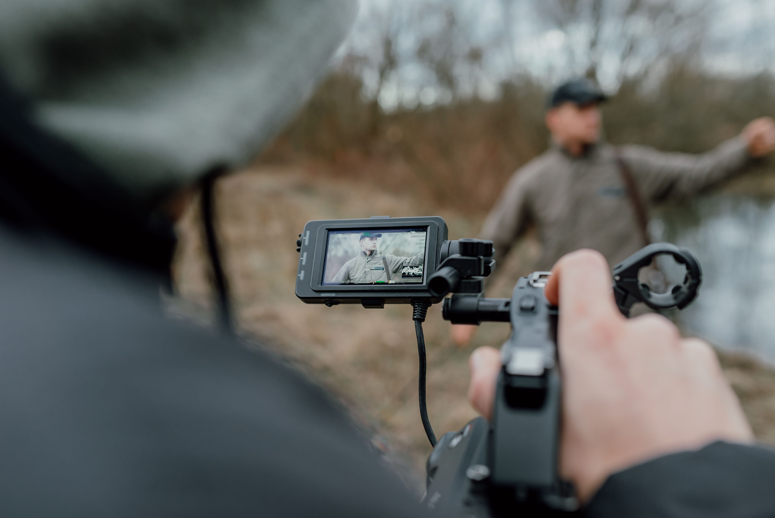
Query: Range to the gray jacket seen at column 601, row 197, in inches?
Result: 106.0 in
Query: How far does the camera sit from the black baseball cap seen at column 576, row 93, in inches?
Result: 110.3 in
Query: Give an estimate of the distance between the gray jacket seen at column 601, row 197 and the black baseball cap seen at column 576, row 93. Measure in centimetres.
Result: 44.5 cm
